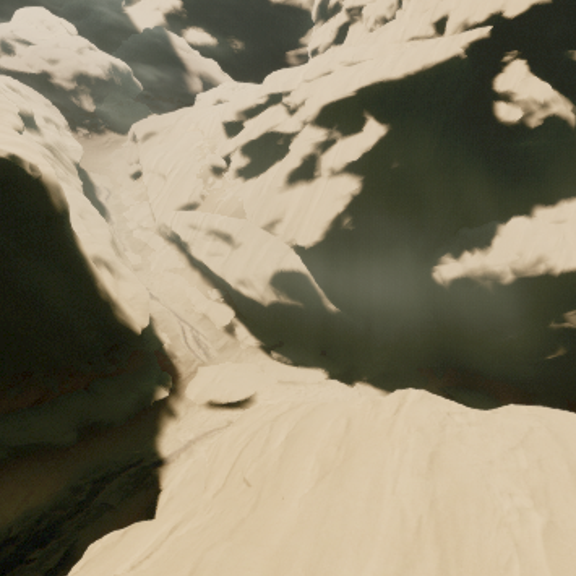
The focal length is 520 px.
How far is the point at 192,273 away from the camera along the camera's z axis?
3517 cm

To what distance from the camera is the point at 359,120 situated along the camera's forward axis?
32.2 metres

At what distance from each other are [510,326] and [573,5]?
20935 mm

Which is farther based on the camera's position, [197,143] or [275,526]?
[197,143]

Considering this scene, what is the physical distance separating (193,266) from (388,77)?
17086mm

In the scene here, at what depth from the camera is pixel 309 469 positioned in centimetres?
1336

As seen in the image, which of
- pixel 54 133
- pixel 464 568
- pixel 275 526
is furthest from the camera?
pixel 54 133

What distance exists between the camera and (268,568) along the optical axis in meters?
9.75

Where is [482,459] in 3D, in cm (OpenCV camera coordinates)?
(423, 377, 1171)

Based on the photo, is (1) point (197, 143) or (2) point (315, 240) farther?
(1) point (197, 143)

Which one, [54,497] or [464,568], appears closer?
[464,568]

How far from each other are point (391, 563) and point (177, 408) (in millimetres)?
16944

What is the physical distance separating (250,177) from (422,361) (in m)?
17.9

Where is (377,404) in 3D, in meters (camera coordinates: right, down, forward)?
(2.48, 3.31, 14.91)

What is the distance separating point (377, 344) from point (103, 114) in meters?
40.0

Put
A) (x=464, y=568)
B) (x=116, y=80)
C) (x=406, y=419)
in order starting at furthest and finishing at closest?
(x=116, y=80), (x=406, y=419), (x=464, y=568)

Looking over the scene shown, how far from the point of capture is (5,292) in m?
18.3

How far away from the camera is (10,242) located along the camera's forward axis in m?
18.7

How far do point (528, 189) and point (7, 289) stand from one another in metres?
29.3

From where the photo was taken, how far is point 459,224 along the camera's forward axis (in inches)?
1303

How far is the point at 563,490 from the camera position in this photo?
1104 cm

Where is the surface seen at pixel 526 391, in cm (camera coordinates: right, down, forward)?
(1482, 651, 3372)

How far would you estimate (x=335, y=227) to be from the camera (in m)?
32.3
